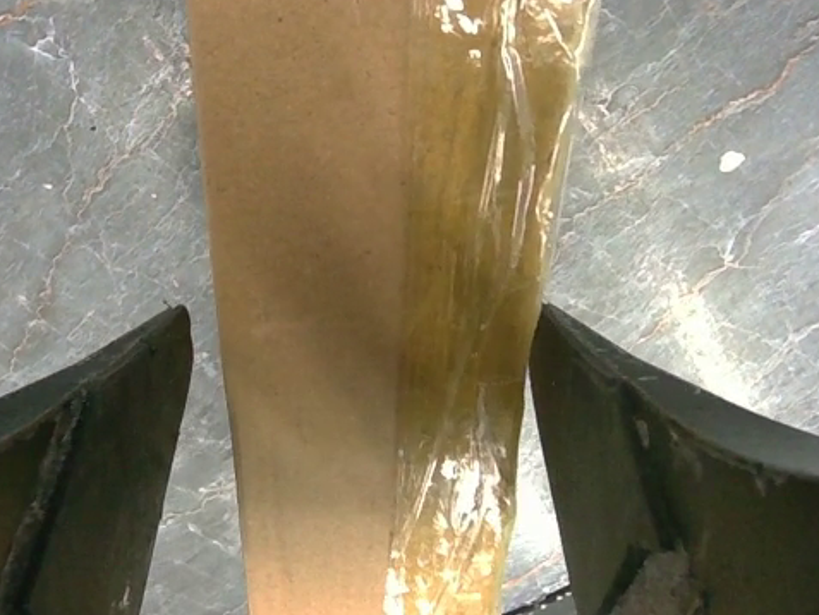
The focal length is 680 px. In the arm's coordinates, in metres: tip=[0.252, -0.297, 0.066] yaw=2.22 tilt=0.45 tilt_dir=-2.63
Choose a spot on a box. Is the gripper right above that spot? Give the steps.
Box: at (385, 71)
Where the gripper would land: (357, 324)
Offset right in the image ≈ 0.004 m
Offset up in the image ≈ 0.060 m
Image right, in the arm's axes = (cos(yaw), sin(yaw)) = (cos(2.22), sin(2.22)) = (-0.605, 0.797)
Image up, in the arm's axes = (-sin(yaw), cos(yaw)) = (-0.797, -0.605)
Move = offset right × image right + offset up × image up = 0.004 × (-0.605, 0.797) + 0.060 × (-0.797, -0.605) = (-0.050, -0.033) m
New position = tip + move = (0.252, -0.297) + (-0.050, -0.033) = (0.202, -0.330) m
Distance to move = √((-0.050)² + (-0.033)²) = 0.060 m
Lined up (within 0.02 m)? 0.060 ≥ 0.02, so no
